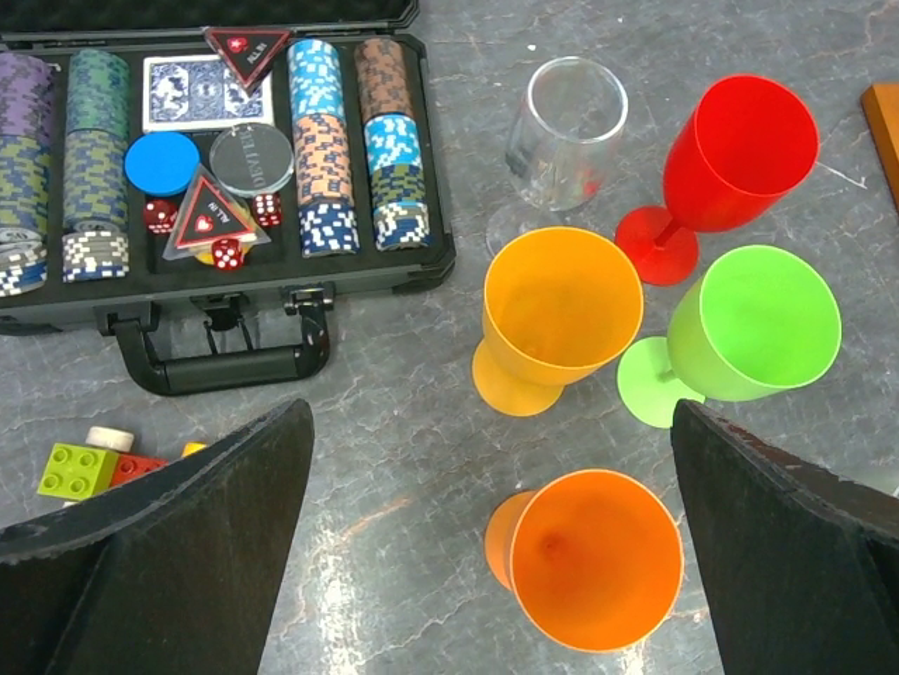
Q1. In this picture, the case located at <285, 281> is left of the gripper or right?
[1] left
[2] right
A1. 1

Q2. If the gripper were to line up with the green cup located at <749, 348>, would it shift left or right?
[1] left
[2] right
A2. 2

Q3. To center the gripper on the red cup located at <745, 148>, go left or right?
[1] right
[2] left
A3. 1

